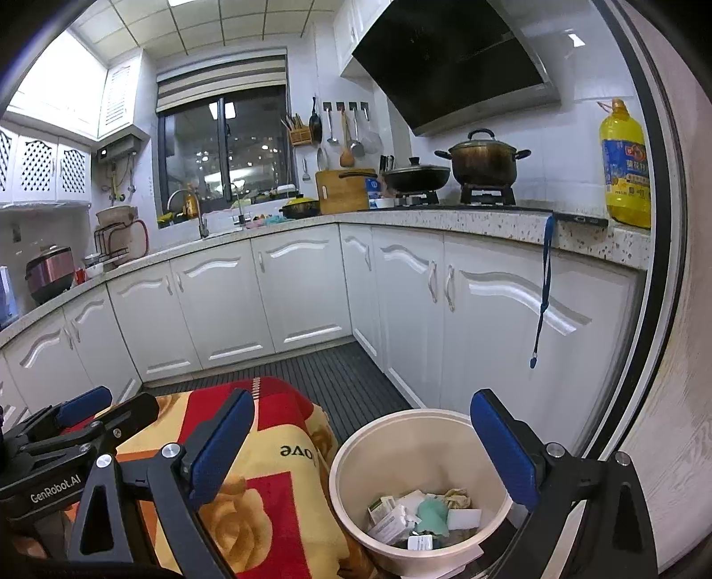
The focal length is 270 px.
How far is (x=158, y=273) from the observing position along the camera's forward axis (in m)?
1.15

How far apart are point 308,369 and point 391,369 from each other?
51.1cm

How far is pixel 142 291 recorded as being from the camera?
1135mm

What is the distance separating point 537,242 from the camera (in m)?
0.33

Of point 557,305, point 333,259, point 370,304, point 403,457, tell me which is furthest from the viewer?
point 333,259

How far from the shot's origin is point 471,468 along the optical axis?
15.99 inches

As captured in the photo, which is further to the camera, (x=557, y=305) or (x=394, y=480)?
(x=394, y=480)

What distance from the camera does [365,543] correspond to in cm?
23.7

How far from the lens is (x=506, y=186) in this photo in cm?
67.4

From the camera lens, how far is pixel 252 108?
5.077 ft

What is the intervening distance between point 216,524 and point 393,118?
1.91m

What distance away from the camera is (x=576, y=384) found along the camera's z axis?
0.32m

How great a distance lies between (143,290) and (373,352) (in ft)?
4.18

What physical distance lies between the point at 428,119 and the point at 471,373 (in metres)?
1.22

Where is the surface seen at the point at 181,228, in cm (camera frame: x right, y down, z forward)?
(-122.7, -61.0, 154.8)

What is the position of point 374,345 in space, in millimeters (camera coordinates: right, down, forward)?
(73, 135, 1286)

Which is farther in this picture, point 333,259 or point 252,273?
point 333,259

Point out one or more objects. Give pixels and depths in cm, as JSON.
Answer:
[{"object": "hanging blue strap", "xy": [546, 291], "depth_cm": 32.3}, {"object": "cream round bin", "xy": [356, 450], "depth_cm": 40.1}, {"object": "dark ribbed floor", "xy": [347, 382], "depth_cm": 128.2}]
